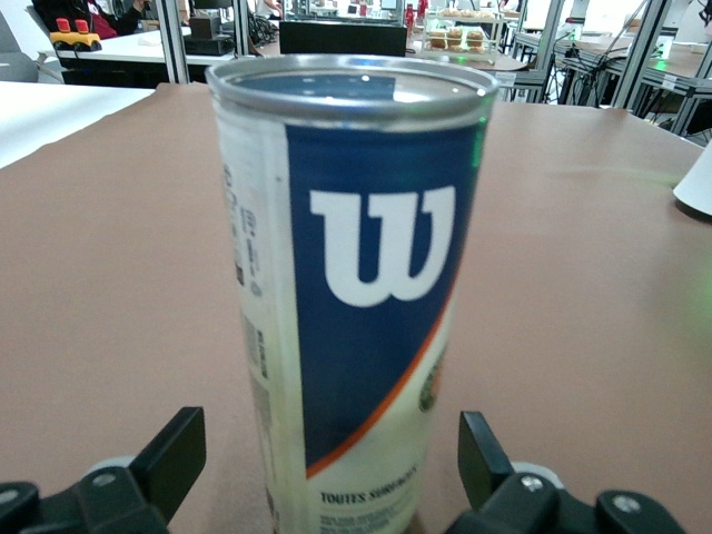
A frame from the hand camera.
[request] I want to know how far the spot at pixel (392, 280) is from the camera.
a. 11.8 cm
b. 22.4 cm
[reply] a
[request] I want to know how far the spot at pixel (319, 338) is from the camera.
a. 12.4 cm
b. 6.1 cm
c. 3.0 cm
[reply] a
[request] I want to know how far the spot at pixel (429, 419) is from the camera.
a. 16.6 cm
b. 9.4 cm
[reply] a
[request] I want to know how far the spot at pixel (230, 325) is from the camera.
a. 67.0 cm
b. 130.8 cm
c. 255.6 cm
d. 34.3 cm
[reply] d
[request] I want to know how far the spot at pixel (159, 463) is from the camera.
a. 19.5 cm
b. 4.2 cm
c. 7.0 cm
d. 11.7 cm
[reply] d
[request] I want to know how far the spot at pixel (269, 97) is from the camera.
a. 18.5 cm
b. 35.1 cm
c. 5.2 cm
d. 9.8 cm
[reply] d
